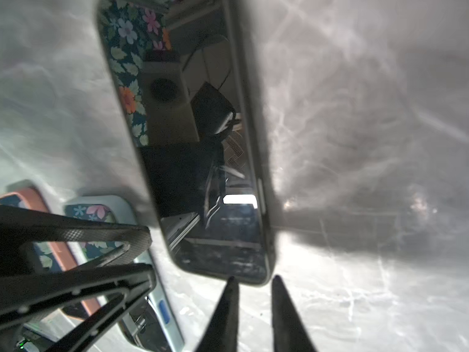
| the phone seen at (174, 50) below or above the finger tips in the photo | above |
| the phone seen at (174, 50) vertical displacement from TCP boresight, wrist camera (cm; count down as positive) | -9.0 |
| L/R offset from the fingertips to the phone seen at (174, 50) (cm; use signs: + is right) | -3.6 |
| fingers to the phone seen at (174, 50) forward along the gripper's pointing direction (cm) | 5.2 |
